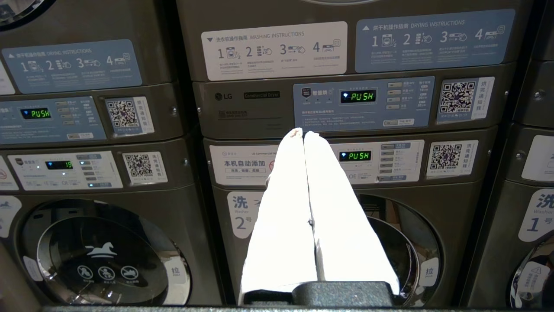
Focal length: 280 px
How far does the camera sit from the spot at (458, 43)? 53.1 cm
From where this photo was taken, how far away is the spot at (381, 36)? 53.0 cm
I need to know if the spot at (21, 171) is closer than 100 cm to the camera. yep
Which one's further back, the spot at (169, 92) or the spot at (402, 74)? the spot at (169, 92)
whats closer to the camera the spot at (98, 204) or the spot at (358, 24) the spot at (358, 24)
